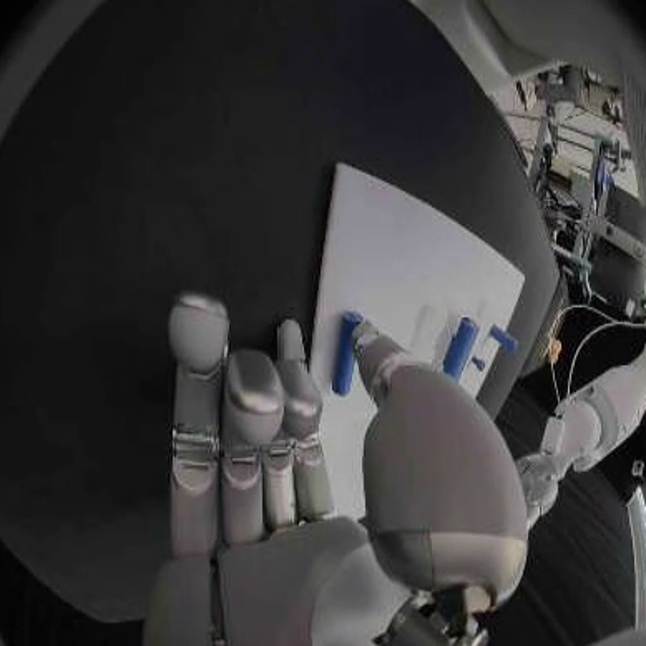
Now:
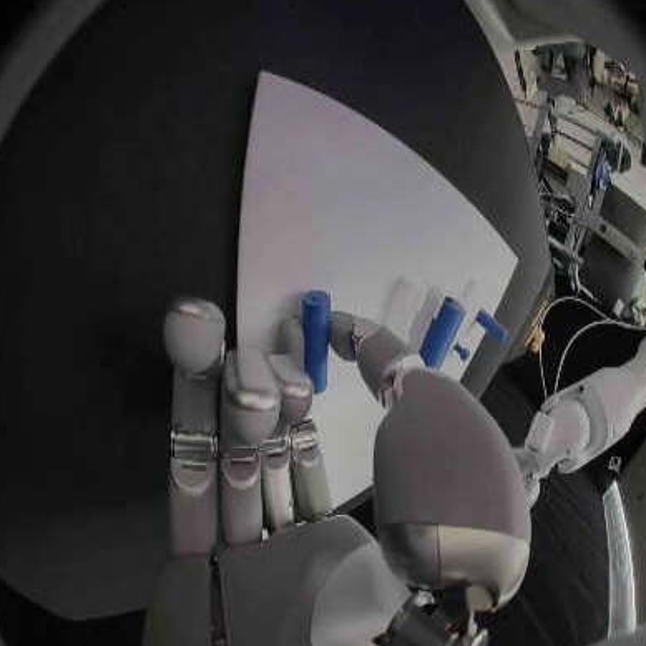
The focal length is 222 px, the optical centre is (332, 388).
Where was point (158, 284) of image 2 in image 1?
[255, 309]
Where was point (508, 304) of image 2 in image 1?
[520, 318]
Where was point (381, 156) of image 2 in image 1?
[411, 215]
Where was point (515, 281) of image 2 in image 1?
[524, 297]
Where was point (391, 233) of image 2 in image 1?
[419, 271]
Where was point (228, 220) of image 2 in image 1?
[309, 265]
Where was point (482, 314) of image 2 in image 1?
[495, 329]
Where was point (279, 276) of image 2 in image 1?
[343, 307]
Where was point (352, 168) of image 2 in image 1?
[392, 226]
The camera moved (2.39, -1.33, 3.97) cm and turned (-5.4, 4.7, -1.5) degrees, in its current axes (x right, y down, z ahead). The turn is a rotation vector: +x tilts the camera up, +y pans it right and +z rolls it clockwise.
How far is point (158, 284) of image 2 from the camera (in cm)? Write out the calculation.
Match in image 1: (255, 309)
Lens distortion: too large to triangulate
Estimated depth ≈ 7.8 cm
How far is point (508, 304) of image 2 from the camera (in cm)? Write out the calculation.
Match in image 1: (520, 318)
Lens distortion: too large to triangulate
Estimated depth ≈ 35.1 cm
